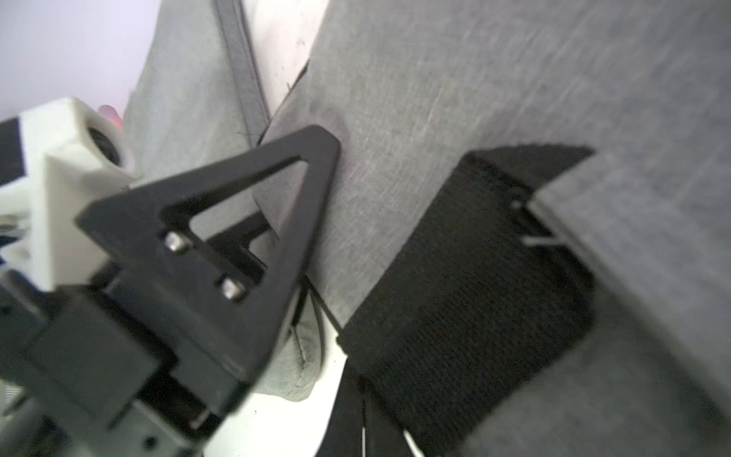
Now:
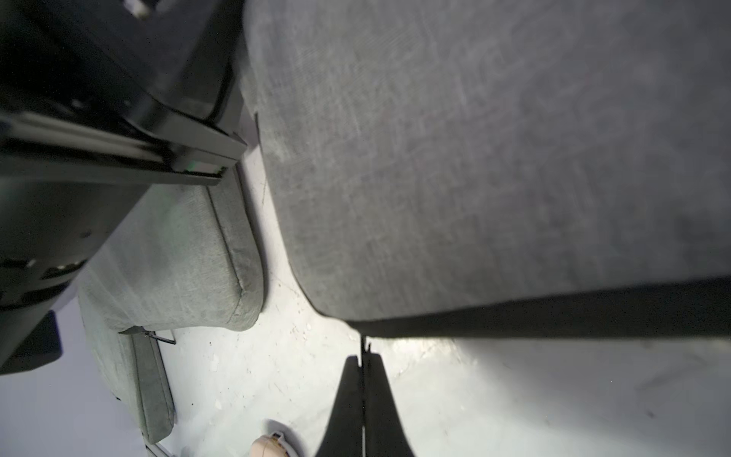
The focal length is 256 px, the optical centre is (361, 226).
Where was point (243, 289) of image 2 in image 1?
[306, 361]
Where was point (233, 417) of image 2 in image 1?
out of view
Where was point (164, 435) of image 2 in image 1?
out of view
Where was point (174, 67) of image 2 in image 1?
moved
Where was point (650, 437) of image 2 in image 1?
out of view
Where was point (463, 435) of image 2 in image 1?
out of view
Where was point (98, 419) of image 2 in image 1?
out of view
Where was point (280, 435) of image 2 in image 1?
out of view
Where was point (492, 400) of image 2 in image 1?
out of view
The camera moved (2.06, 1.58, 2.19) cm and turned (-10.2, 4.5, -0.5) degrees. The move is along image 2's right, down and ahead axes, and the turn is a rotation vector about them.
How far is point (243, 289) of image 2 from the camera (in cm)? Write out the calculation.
Match in image 1: (306, 361)
Lens distortion: small, but non-square pixels can throw off triangulation
Depth by eye ≈ 15.5 cm
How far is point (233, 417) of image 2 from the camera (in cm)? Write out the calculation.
Match in image 1: out of view, so can't triangulate
Depth by eye ≈ 25.1 cm
